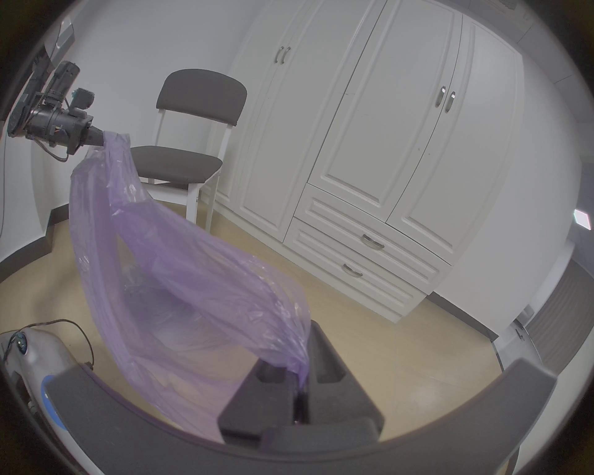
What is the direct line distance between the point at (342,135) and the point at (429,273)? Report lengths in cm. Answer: 72.7cm
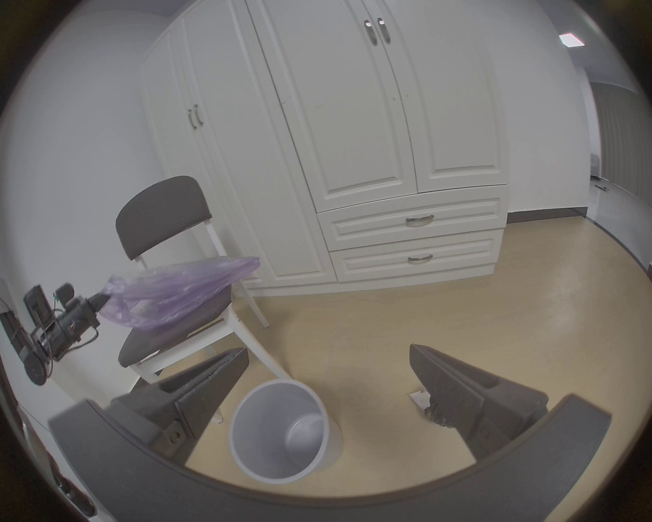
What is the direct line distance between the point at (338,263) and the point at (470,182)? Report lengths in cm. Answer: 64.4cm
